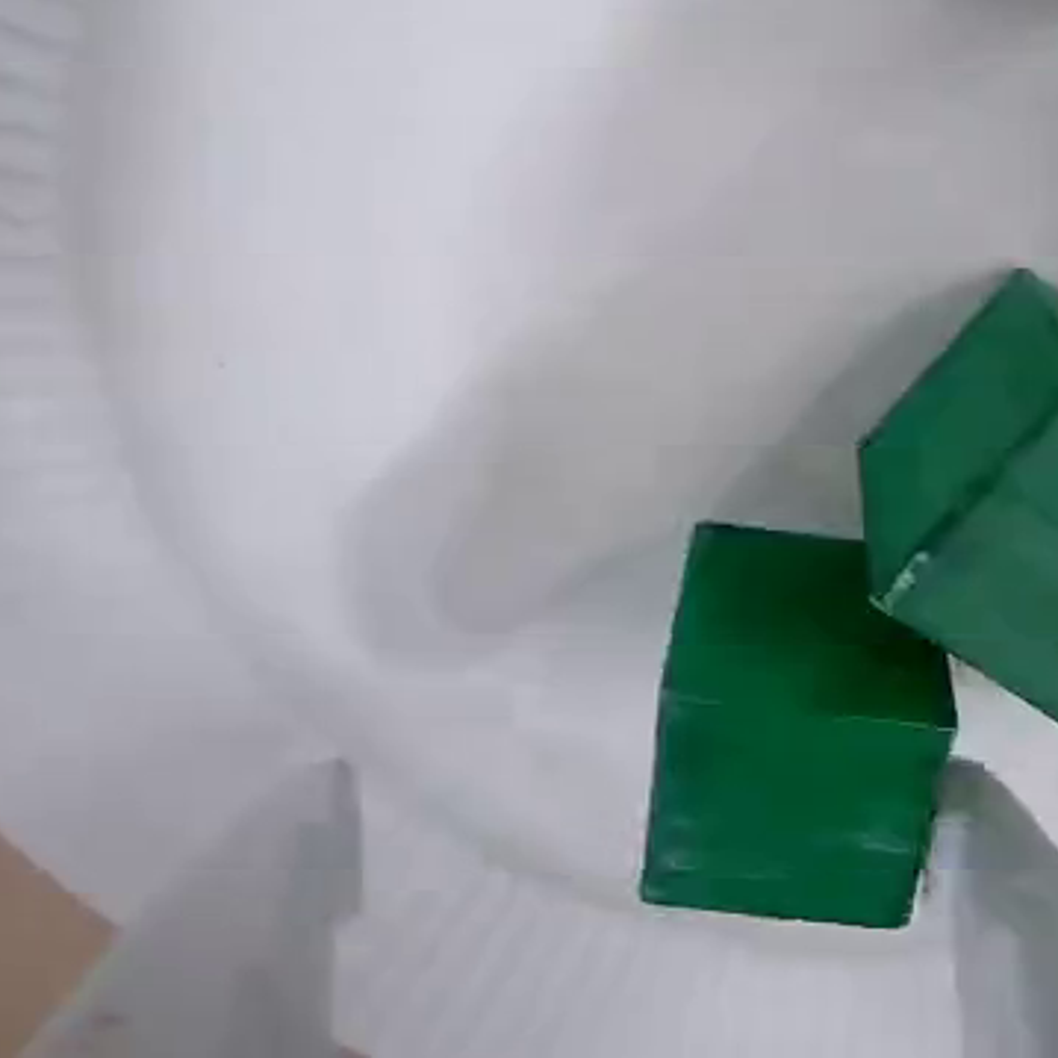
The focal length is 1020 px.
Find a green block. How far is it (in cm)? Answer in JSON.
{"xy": [803, 711], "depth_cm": 7.8}
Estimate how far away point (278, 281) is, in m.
0.089
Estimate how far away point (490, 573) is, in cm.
10.2
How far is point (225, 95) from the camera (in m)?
0.083
